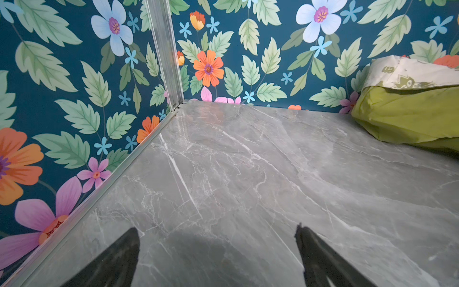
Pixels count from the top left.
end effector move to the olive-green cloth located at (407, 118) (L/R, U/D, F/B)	12 inches right, then 0 inches up, then 7 inches forward
